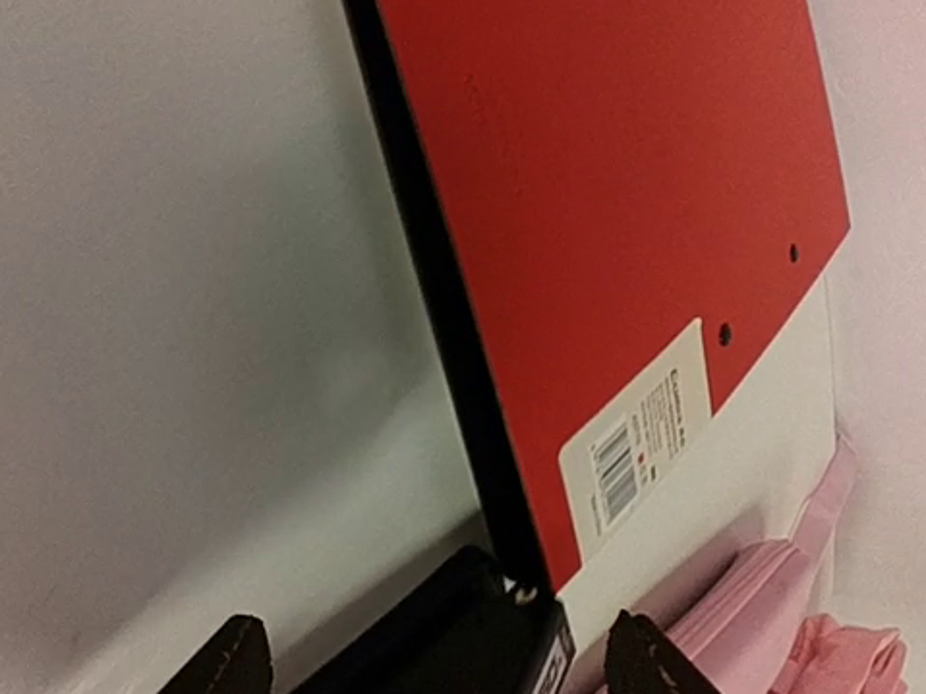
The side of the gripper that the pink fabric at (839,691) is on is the right.
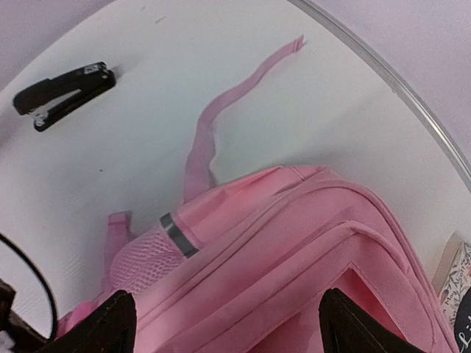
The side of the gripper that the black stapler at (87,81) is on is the left.
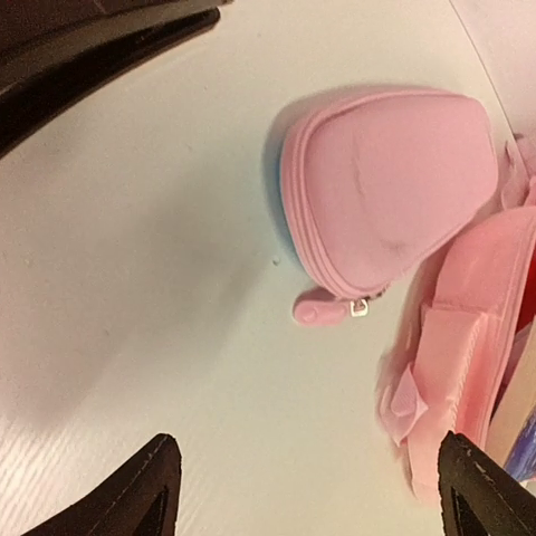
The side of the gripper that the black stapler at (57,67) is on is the left.
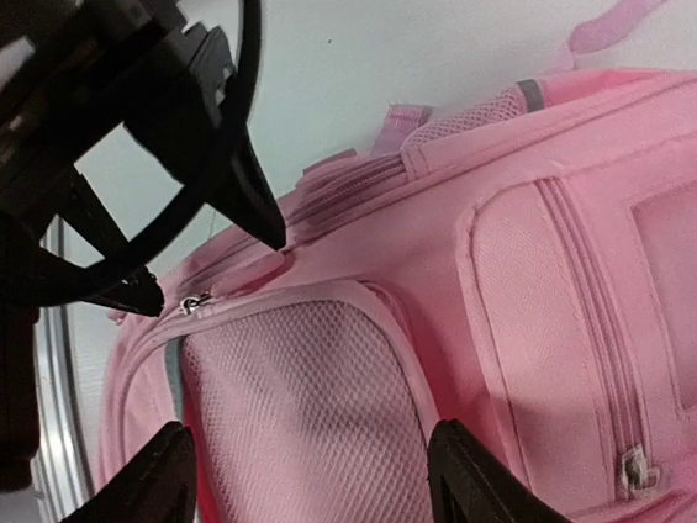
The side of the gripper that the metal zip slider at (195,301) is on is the left.
